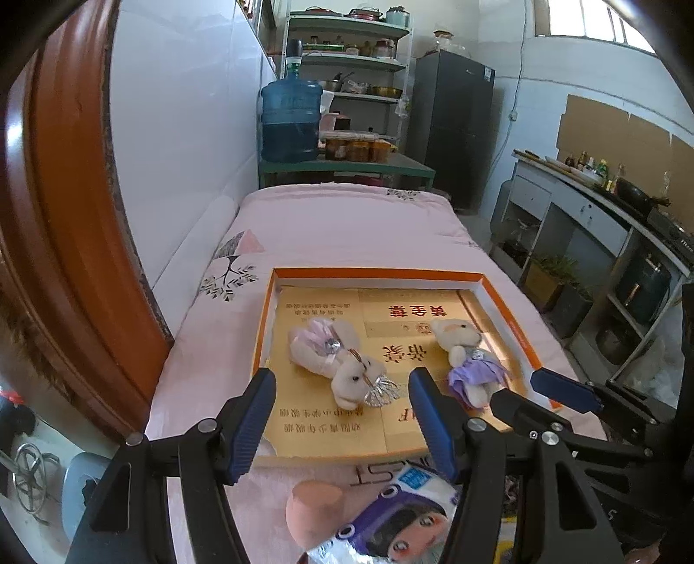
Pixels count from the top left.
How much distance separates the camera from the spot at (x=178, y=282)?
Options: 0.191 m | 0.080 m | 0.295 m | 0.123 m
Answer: 0.295 m
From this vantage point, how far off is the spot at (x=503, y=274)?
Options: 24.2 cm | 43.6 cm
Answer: 43.6 cm
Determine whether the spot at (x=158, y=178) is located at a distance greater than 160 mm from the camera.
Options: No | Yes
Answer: Yes
